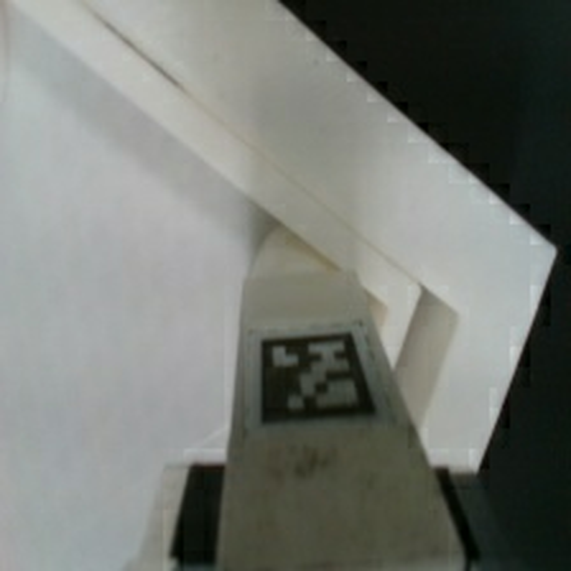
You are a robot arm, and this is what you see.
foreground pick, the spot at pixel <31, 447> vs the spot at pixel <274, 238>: The spot at pixel <274, 238>
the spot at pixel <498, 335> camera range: 0.114 m
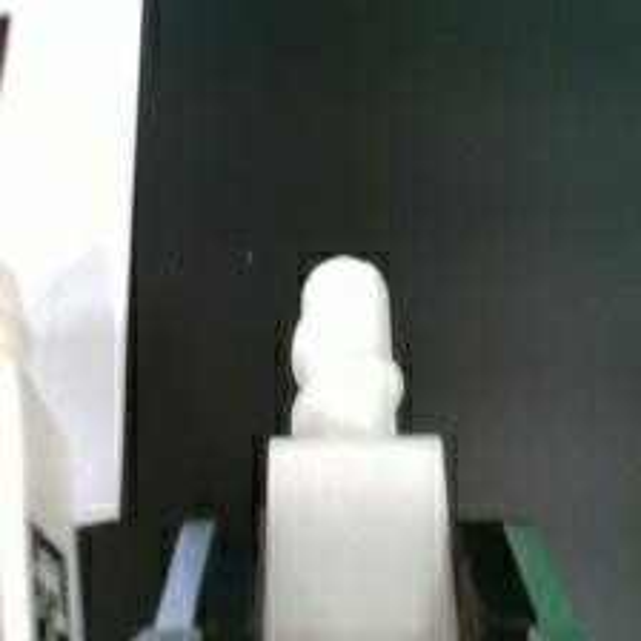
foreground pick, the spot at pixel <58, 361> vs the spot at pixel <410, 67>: The spot at pixel <58, 361>
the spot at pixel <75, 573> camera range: 0.120 m
